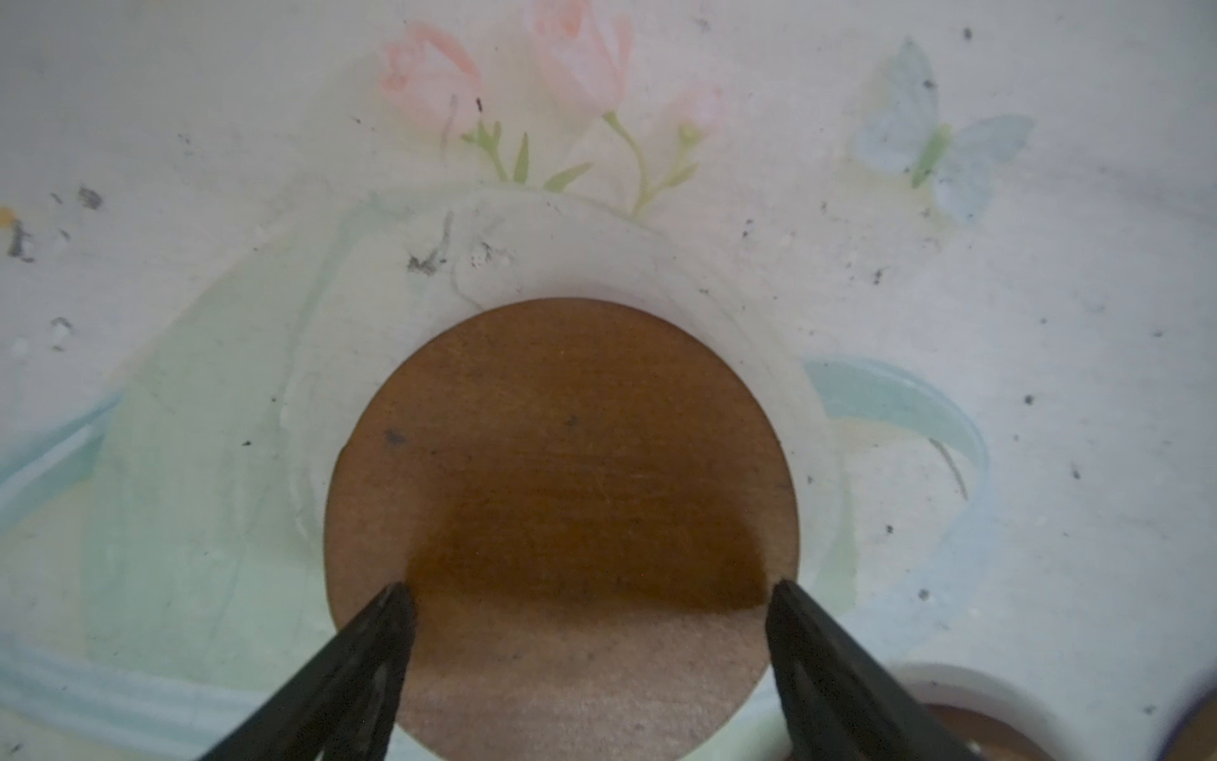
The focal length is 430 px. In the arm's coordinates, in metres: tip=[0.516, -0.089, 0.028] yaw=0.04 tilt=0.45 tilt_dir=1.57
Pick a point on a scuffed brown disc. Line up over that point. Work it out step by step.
Scuffed brown disc: at (564, 477)
Going straight down, the gripper lands at: (589, 604)
Gap right in the picture ≈ -0.006 m
Gap up in the picture ≈ 0.027 m
Picture right, in the arm's axes = (cos(yaw), sin(yaw)) = (cos(0.04), sin(0.04)) = (0.999, 0.040)
Picture up, in the arm's axes = (-sin(yaw), cos(yaw)) = (-0.040, 0.999)
Move = gap right · picture right + gap up · picture up = -0.006 · (0.999, 0.040) + 0.027 · (-0.040, 0.999) = (-0.007, 0.027) m
Target = tip + move = (0.516, -0.089) + (-0.007, 0.027) = (0.509, -0.062) m
Distance to move = √((-0.007)² + 0.027²) = 0.028 m
Already lined up (within 0.02 m)? 0.028 ≥ 0.02, so no
